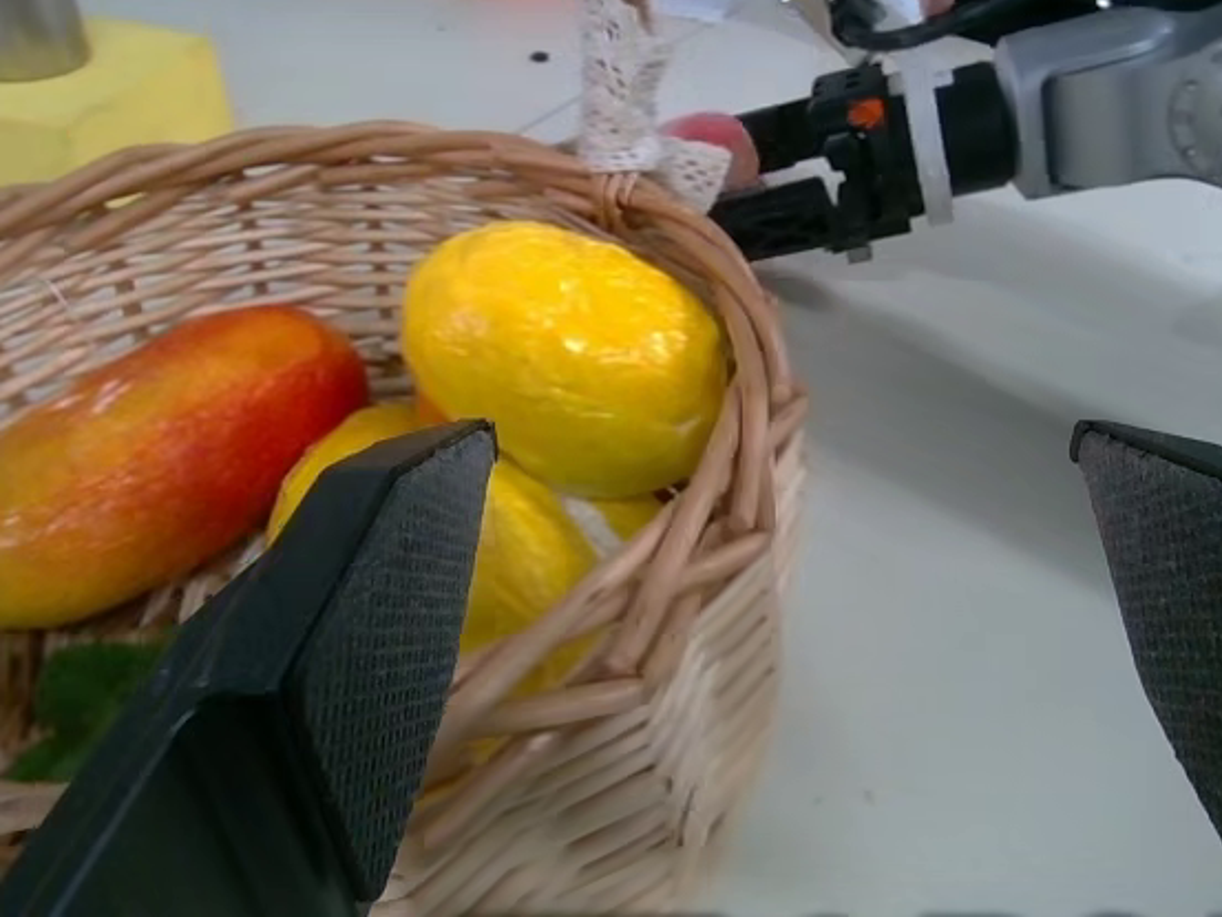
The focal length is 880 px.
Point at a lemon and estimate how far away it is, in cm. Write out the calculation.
Pixel: (546, 332)
Endpoints: (506, 451), (625, 250)
Apparent size = √((625 - 506)² + (451 - 250)²) = 234 px
Physical size ≈ 5.2 cm
Distance from the camera = focal length · physical size / apparent size = 880 · 5.2 / 234 = 19.6 cm
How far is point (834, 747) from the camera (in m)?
0.217
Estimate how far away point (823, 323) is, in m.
0.352
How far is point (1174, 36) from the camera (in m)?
0.291
